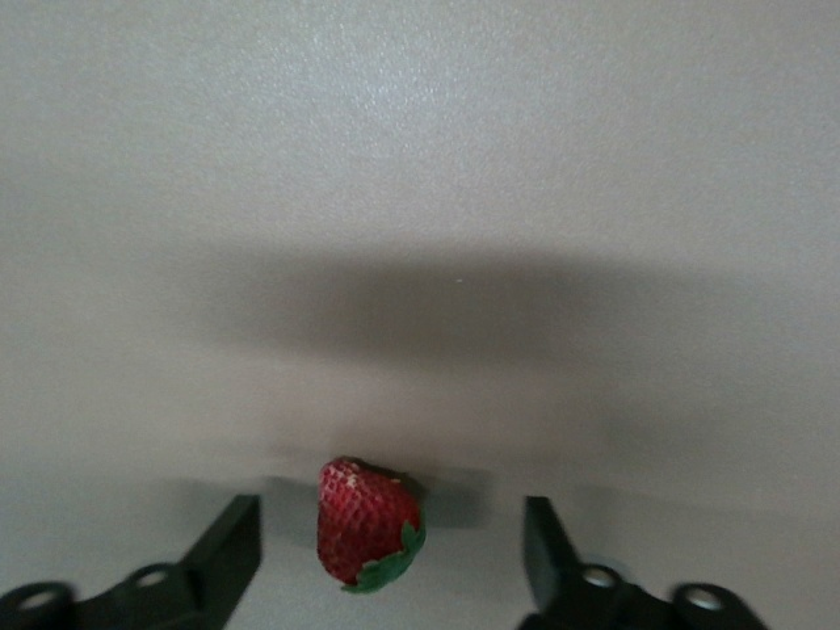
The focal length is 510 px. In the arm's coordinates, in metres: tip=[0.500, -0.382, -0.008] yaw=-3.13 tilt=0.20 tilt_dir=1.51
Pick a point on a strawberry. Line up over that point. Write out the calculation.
Strawberry: at (372, 532)
Spot straight below the gripper: (392, 513)
Gap right in the picture ≈ -0.003 m
Gap up in the picture ≈ 0.011 m (measured parallel to the ground, though from here the point appears below the landing spot)
Picture right, in the arm's axes = (cos(yaw), sin(yaw)) = (cos(-3.13), sin(-3.13)) = (-1.000, -0.012)
Picture up, in the arm's axes = (-sin(yaw), cos(yaw)) = (0.012, -1.000)
Move = gap right * picture right + gap up * picture up = -0.003 * (-1.000, -0.012) + 0.011 * (0.012, -1.000) = (0.003, -0.011) m
Target = tip + move = (0.500, -0.382) + (0.003, -0.011) = (0.503, -0.393) m
Length of the move = sqrt(0.003^2 + (-0.011)^2) = 0.011 m
Lined up before moving (within 0.02 m)? 0.011 < 0.02, so yes
